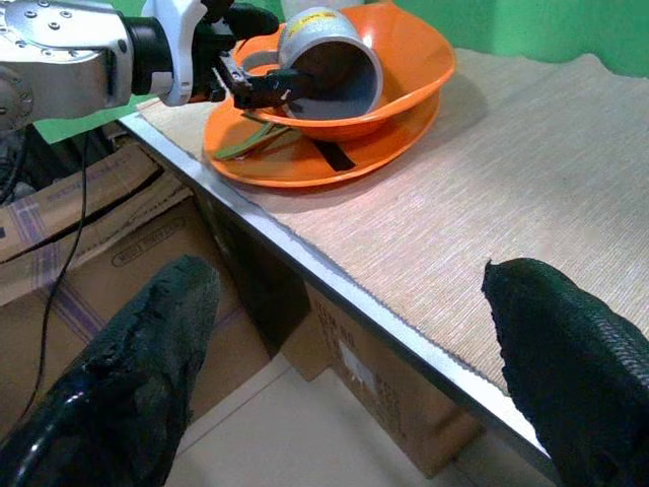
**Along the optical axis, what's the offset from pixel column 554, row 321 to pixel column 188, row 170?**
0.317m.

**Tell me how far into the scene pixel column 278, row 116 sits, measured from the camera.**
0.316m.

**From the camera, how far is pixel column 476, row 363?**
0.191m.

